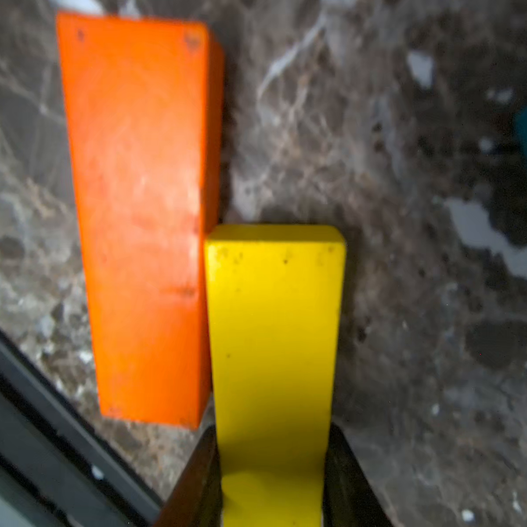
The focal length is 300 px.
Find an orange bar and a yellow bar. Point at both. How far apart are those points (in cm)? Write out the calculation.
Orange bar: pixel (141, 70), depth: about 5.6 cm
Yellow bar: pixel (276, 268), depth: about 6.5 cm
Gap across the image: about 4.4 cm
Depth gap = 6.5 - 5.6 = 0.9 cm
Distance = sqrt(gap across the image^2 + depth gap^2) = sqrt(4.4^2 + 0.9^2) = 4.5 cm
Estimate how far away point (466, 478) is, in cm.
10.0
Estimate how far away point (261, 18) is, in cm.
6.3
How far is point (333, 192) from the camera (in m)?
0.074
